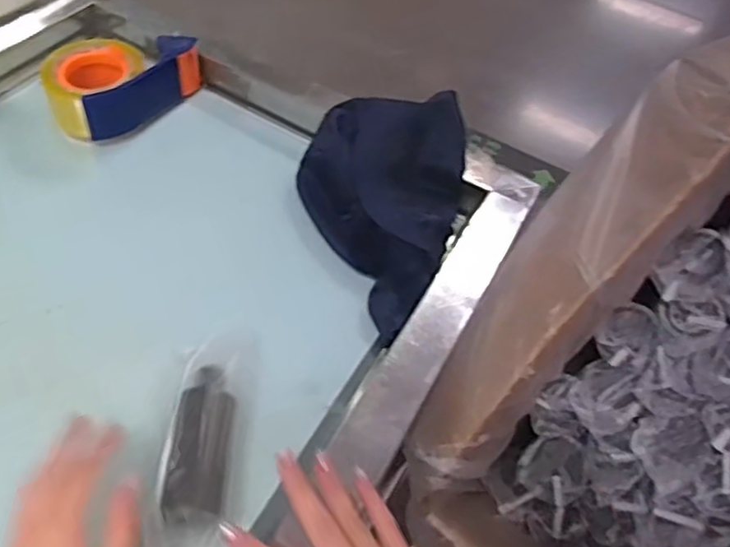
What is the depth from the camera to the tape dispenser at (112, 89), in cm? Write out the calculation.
Edges: (45, 95), (202, 79)
Actual size across the line of sight ≈ 17.3 cm
Size in the image = √((202 - 45)² + (95 - 79)²) = 158 px
Focal length ≈ 650 px
Distance = focal length · actual size / size in the image = 650 · 17.3 / 158 = 71.2 cm
